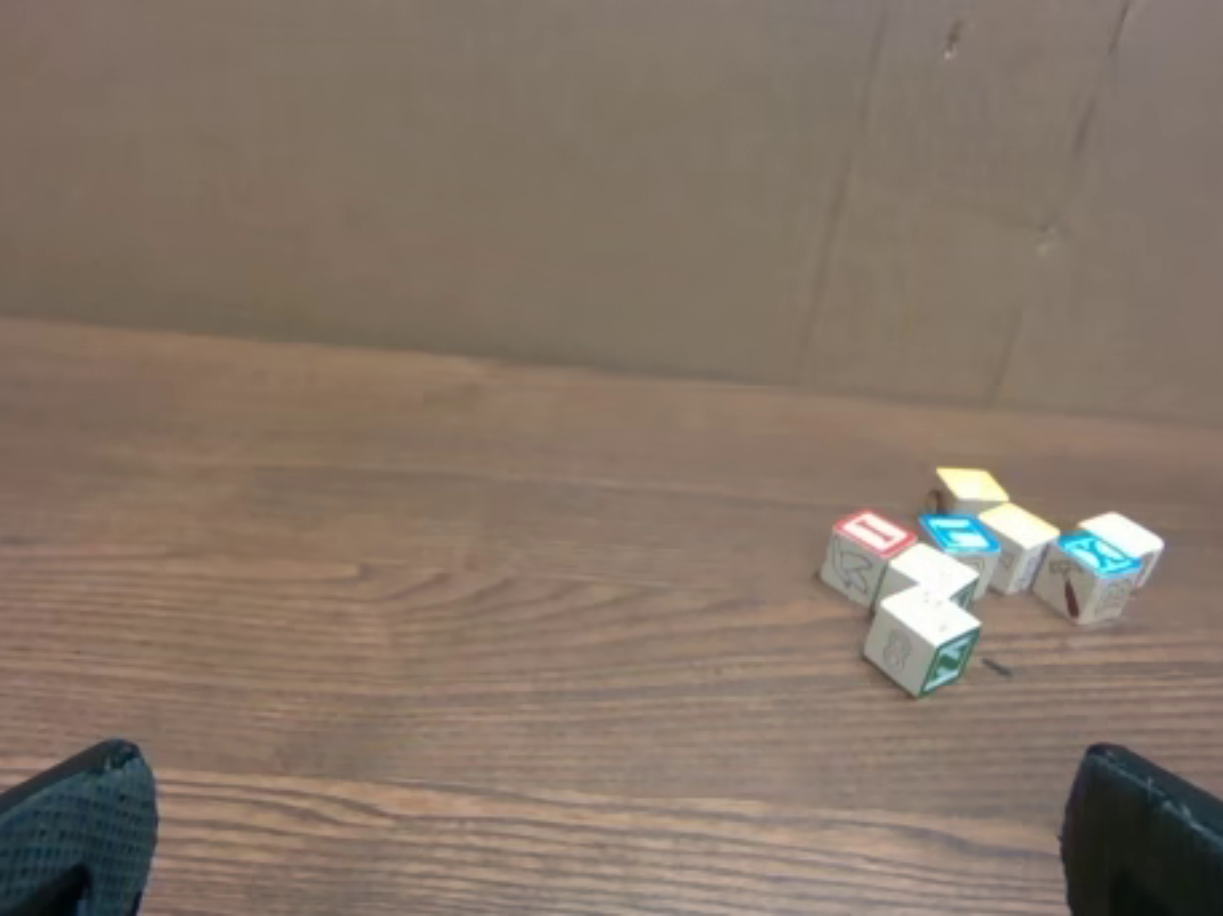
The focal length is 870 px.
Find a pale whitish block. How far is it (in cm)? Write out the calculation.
Pixel: (924, 633)
Edge pixels: (877, 619), (964, 665)
Apparent size = √((964 − 877)² + (665 − 619)²) = 98 px
Physical size ≈ 4.0 cm
Distance from the camera = focal length × physical size ÷ apparent size = 870 × 4.0 ÷ 98 = 35.5 cm
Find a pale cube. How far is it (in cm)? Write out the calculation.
Pixel: (1090, 574)
Edge pixels: (1046, 556), (1125, 601)
Apparent size = √((1125 − 1046)² + (601 − 556)²) = 91 px
Physical size ≈ 4.2 cm
Distance from the camera = focal length × physical size ÷ apparent size = 870 × 4.2 ÷ 91 = 40.2 cm
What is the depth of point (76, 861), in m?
0.083
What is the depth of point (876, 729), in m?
0.340
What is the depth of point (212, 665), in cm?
33.5
